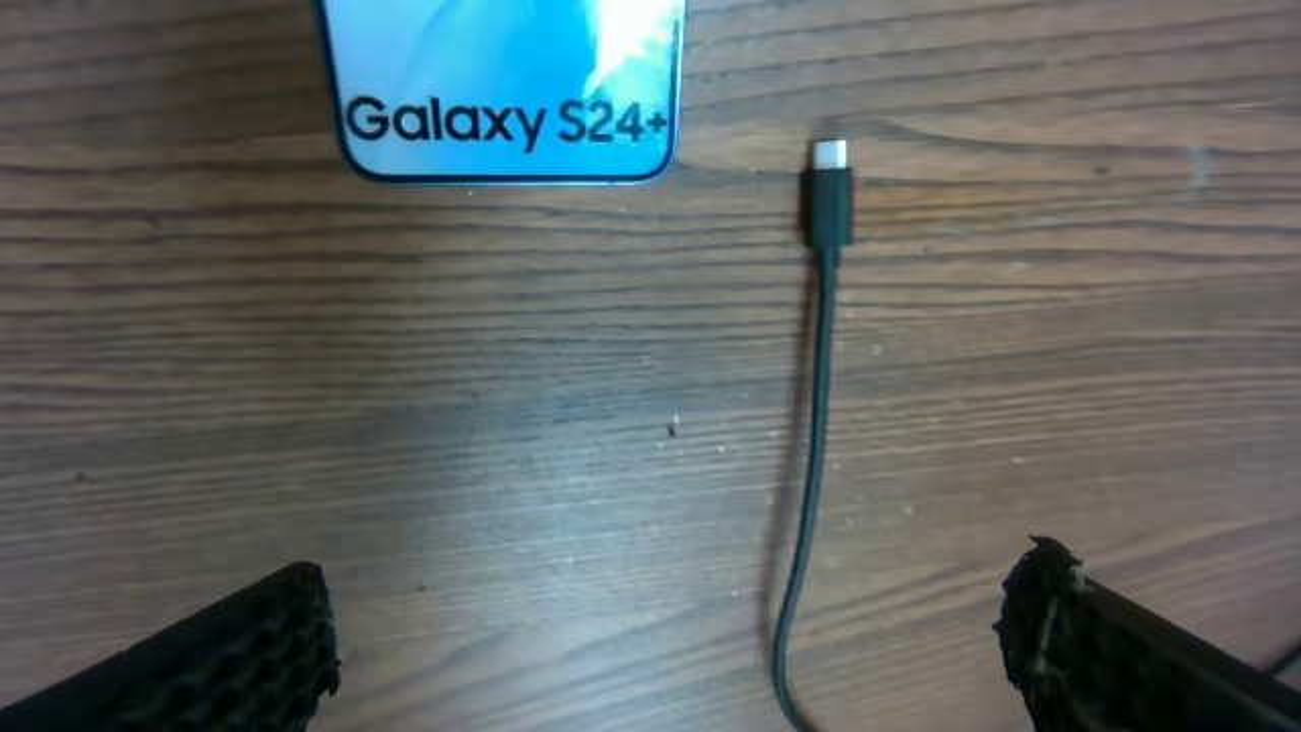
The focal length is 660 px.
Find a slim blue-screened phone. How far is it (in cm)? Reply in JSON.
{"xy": [499, 90], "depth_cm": 14.2}
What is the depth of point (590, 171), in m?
0.154
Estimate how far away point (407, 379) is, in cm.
17.8
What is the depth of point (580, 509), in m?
0.208
